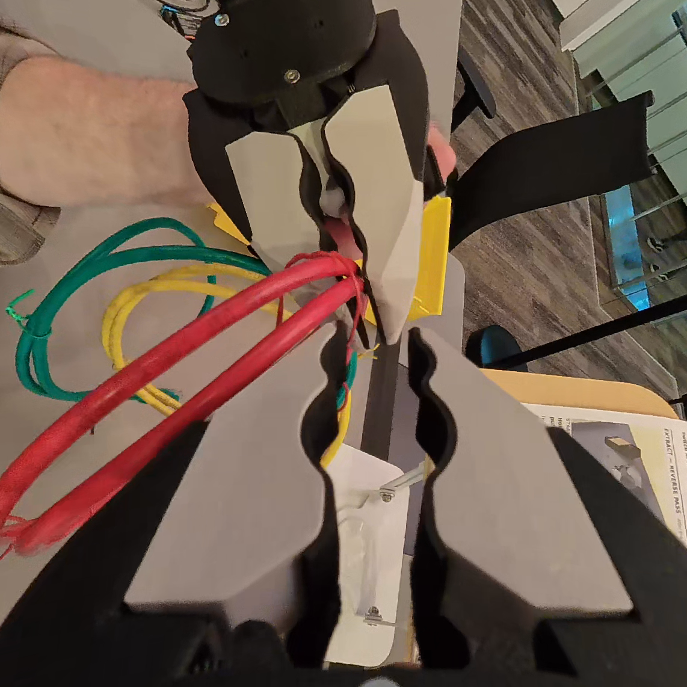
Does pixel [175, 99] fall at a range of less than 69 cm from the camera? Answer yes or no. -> Yes
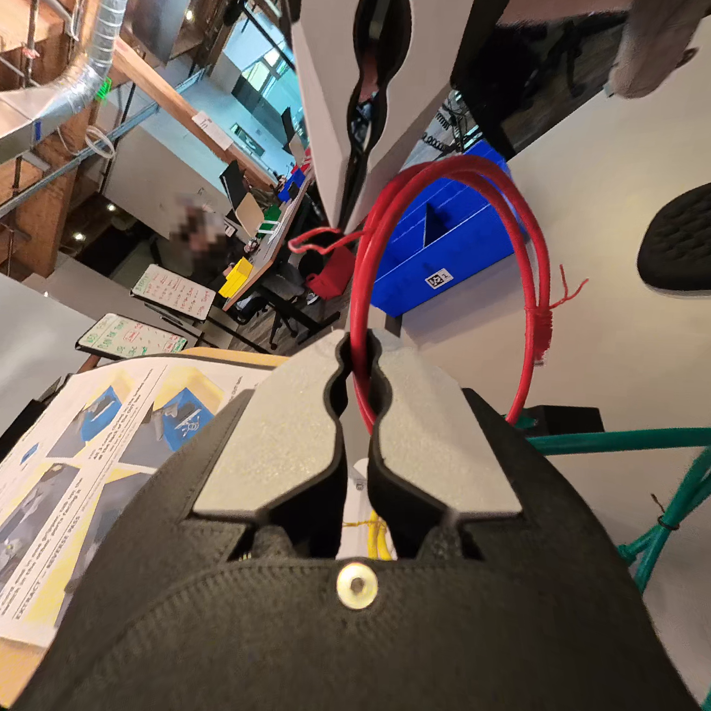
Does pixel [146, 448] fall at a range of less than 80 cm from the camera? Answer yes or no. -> Yes
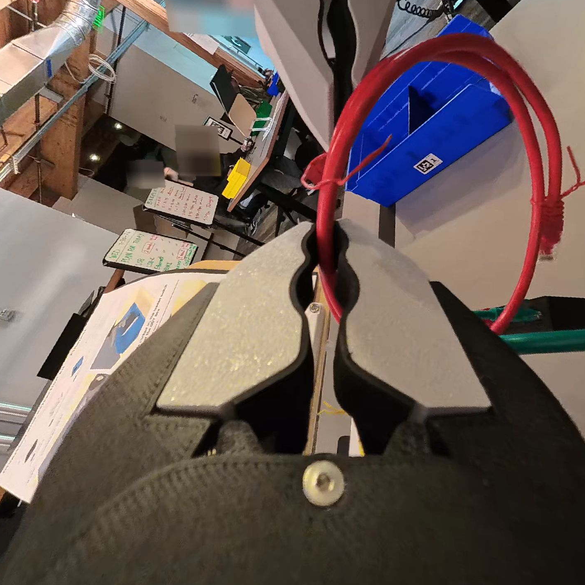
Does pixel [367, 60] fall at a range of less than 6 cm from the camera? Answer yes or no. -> No
